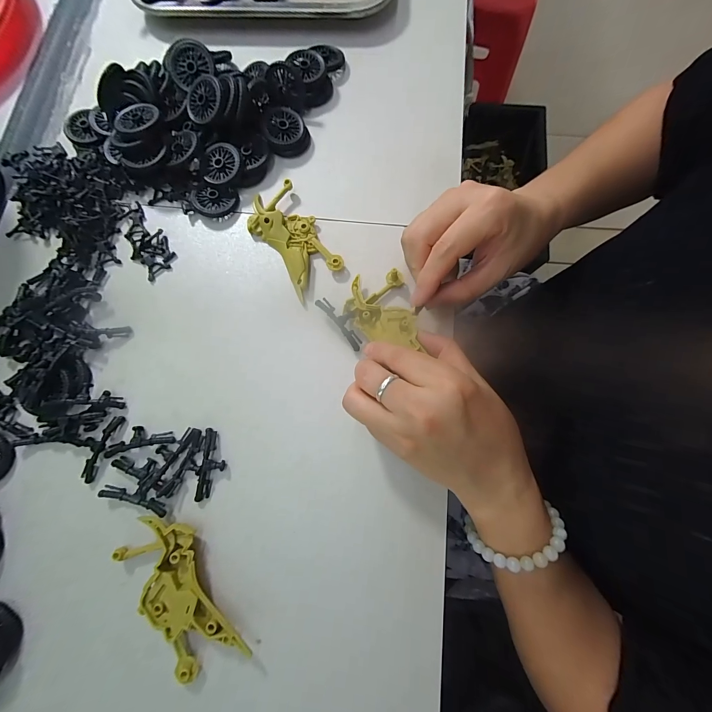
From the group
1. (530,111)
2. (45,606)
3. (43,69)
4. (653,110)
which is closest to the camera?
(45,606)

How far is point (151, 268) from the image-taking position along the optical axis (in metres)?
0.26

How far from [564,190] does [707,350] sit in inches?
9.96

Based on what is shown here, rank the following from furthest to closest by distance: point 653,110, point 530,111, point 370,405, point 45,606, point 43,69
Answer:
1. point 530,111
2. point 43,69
3. point 653,110
4. point 45,606
5. point 370,405

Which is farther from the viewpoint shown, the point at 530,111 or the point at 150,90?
the point at 530,111

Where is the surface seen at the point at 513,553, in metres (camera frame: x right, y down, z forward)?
(0.094, 0.118, 0.185)

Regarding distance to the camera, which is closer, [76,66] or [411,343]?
[411,343]

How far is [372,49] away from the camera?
309 mm

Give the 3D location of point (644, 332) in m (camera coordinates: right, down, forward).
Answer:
(0.324, -0.026, 0.347)

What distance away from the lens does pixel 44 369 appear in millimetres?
222

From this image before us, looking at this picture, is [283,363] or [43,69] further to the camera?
[43,69]

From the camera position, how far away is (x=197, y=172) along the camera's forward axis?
0.27m

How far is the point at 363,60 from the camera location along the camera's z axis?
30.6 cm

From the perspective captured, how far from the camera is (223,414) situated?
0.766 feet

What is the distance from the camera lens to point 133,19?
1.049 ft

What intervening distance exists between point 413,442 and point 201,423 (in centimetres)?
15.7

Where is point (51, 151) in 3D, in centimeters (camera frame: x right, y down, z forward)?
(-27.4, -18.5, 27.9)

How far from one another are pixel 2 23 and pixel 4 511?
44.4 cm

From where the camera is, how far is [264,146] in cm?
26.9

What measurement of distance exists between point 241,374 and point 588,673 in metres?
0.30

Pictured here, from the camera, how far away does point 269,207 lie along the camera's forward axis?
260mm

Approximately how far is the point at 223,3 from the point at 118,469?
0.42 metres

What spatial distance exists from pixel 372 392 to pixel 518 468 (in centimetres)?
9.6
